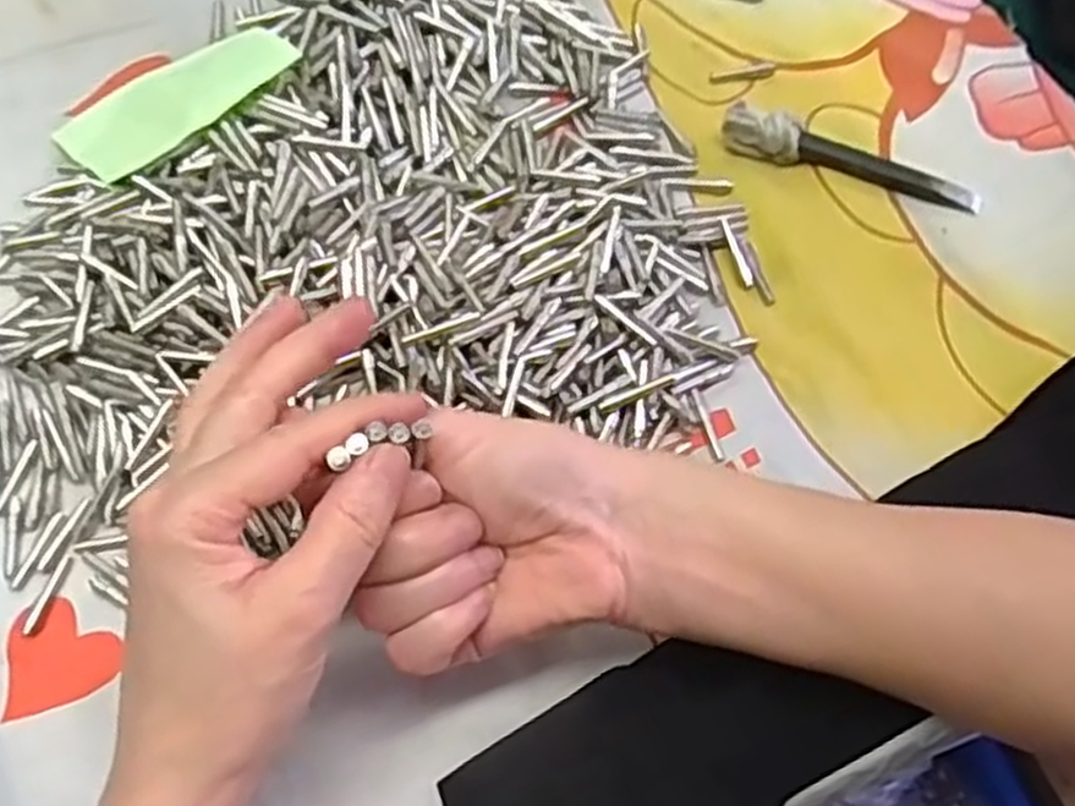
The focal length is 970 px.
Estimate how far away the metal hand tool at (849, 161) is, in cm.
39.8
